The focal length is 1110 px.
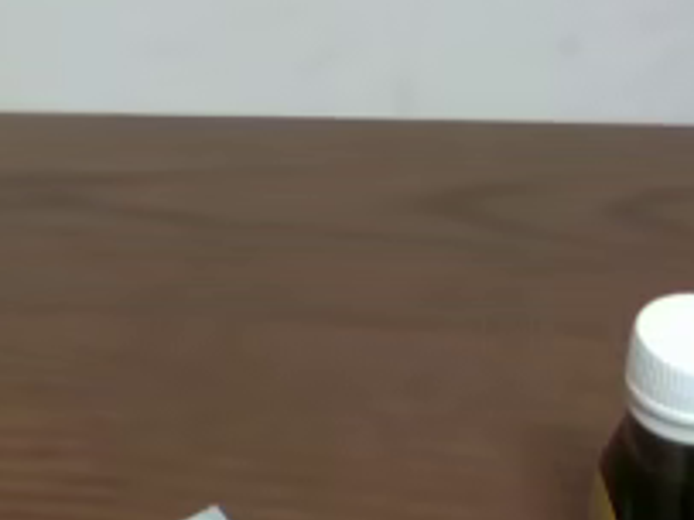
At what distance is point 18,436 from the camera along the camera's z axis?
1.267 ft

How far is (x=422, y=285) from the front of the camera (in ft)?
1.52

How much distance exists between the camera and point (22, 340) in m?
0.44

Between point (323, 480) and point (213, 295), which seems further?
point (213, 295)

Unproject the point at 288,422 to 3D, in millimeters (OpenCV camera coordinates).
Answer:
(-21, 57, 389)

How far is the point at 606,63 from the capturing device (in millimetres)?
582

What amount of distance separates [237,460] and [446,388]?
0.270 feet

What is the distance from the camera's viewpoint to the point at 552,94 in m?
0.59

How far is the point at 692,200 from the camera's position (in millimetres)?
523

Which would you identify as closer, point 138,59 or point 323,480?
point 323,480

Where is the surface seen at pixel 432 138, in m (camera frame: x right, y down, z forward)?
(0.045, -0.064, 0.592)

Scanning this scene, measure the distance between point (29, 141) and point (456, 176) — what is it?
0.775 ft

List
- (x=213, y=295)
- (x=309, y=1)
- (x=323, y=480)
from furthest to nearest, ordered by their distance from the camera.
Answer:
(x=309, y=1)
(x=213, y=295)
(x=323, y=480)

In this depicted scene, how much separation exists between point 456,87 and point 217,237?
0.17 m

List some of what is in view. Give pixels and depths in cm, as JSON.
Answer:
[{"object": "dark bottle", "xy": [678, 518], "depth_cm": 24.0}]

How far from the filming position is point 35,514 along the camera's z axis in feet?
1.15

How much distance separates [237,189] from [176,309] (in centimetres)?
10.8

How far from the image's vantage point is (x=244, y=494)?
0.36 metres
